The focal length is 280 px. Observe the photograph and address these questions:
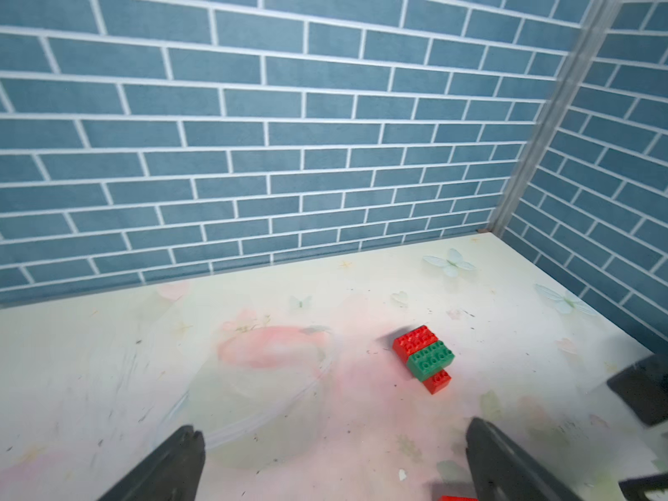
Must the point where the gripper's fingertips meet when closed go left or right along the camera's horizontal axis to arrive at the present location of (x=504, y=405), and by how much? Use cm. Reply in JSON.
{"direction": "right", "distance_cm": 24.3}

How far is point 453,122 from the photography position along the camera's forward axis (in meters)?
0.578

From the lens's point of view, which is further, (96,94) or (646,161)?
(646,161)

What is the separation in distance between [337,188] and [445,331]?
321 mm

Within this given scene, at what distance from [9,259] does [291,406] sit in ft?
1.597

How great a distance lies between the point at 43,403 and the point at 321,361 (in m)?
0.348

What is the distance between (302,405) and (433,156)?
1.686ft

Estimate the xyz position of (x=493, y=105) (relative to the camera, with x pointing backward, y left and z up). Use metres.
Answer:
(-0.589, -0.325, 0.273)

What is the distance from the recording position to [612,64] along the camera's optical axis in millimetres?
547

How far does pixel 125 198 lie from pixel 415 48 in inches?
20.15

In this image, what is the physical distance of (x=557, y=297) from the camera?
0.588 meters

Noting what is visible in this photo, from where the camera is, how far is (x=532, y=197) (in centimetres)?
70.0

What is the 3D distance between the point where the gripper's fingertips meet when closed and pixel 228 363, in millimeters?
354

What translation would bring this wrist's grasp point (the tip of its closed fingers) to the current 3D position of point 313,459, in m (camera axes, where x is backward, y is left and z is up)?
(-0.221, 0.024, -0.171)

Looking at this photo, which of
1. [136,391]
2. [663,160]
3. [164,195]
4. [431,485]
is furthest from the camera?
[663,160]

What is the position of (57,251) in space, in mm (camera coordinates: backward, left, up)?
(-452, 443, -2)

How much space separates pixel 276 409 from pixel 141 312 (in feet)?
0.904

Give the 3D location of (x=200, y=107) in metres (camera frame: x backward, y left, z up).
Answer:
(-0.415, 0.192, 0.190)

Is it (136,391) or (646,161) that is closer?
(136,391)

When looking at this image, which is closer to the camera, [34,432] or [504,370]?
[34,432]

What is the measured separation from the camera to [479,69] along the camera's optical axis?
0.534 m

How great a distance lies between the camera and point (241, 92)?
423 millimetres

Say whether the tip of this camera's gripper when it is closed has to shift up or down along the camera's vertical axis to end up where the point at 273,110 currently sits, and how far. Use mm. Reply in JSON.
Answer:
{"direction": "up", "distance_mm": 258}

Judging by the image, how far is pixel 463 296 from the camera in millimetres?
556

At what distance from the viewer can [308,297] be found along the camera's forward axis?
51.1cm

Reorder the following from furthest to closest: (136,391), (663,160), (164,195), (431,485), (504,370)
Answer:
1. (663,160)
2. (164,195)
3. (504,370)
4. (136,391)
5. (431,485)

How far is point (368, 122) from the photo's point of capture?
1.687ft
